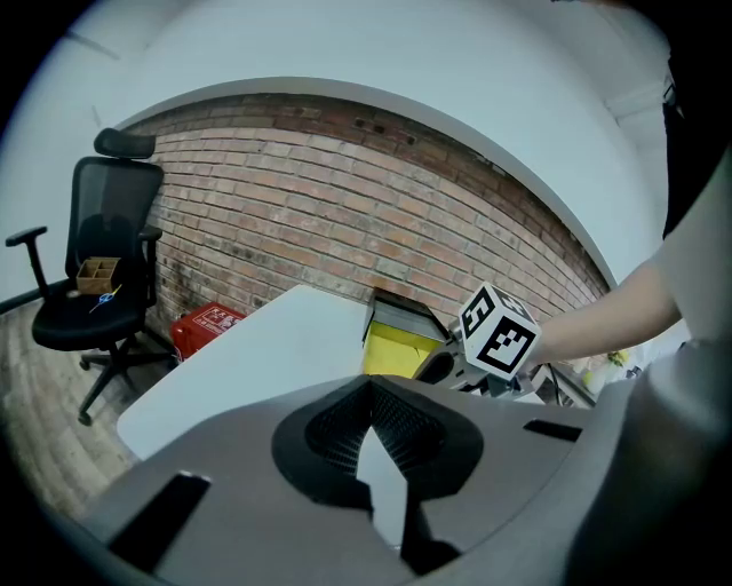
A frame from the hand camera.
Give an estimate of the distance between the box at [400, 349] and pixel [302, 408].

36 cm.

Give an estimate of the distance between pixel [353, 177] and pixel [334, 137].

18 cm.

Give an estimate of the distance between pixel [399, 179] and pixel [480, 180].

33 cm.

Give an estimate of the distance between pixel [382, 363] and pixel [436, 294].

41 cm.

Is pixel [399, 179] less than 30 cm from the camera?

Nope.

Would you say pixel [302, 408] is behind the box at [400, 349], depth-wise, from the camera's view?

Nope.

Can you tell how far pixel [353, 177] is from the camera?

53 cm.

